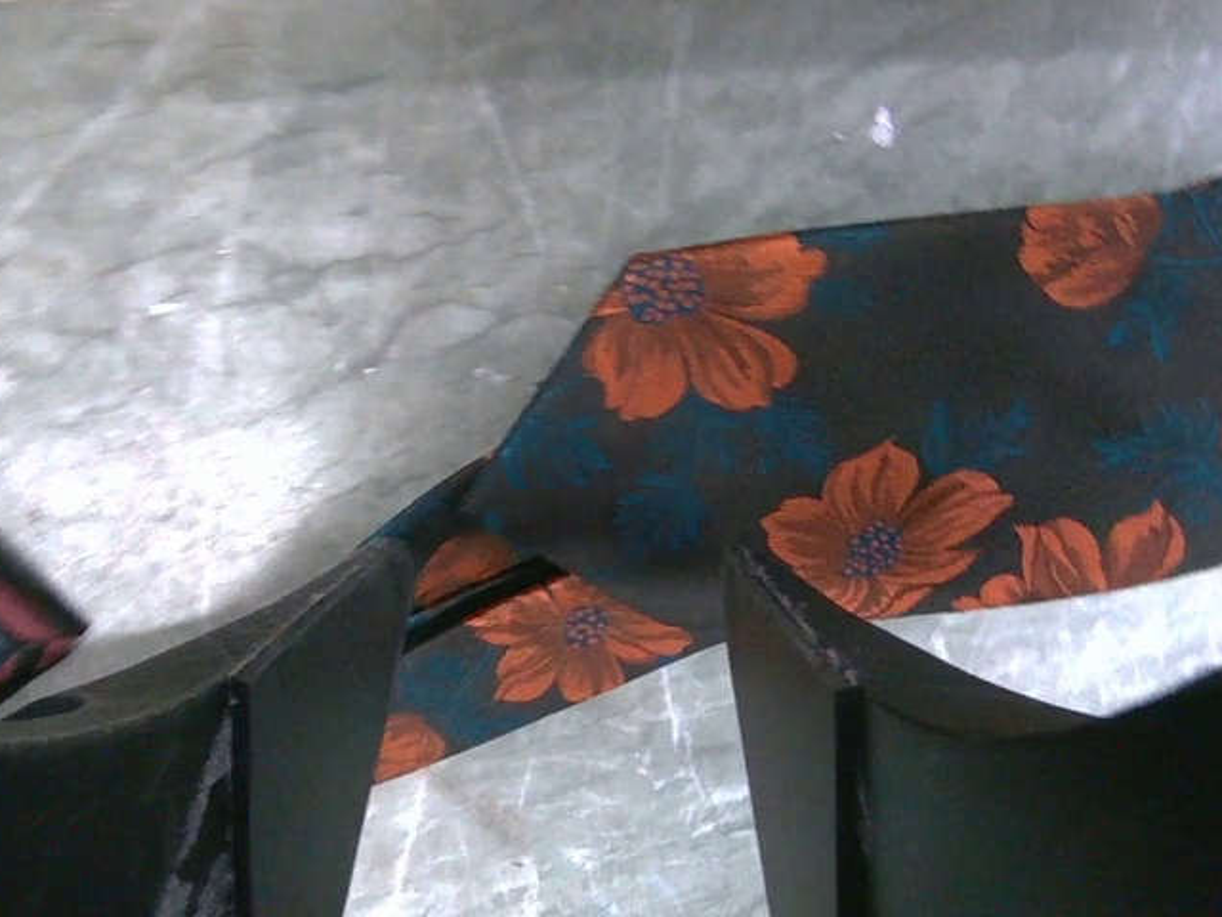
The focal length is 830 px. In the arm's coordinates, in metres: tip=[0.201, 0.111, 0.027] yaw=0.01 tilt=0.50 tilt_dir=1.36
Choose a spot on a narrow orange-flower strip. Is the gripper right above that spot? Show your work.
Narrow orange-flower strip: at (865, 539)
Going straight down, the gripper lands at: (562, 537)
Gap right in the picture ≈ 0.057 m
Gap up in the picture ≈ 0.000 m
Picture right, in the arm's axes = (cos(yaw), sin(yaw)) = (cos(0.01), sin(0.01)) = (1.000, 0.010)
Picture up, in the arm's axes = (-sin(yaw), cos(yaw)) = (-0.010, 1.000)
Move = gap right · picture right + gap up · picture up = 0.057 · (1.000, 0.010) + 0.000 · (-0.010, 1.000) = (0.057, 0.001) m
New position = tip + move = (0.201, 0.111) + (0.057, 0.001) = (0.258, 0.112) m
Distance to move = √(0.057² + 0.001²) = 0.057 m
Lined up (within 0.02 m)? 0.057 ≥ 0.02, so no
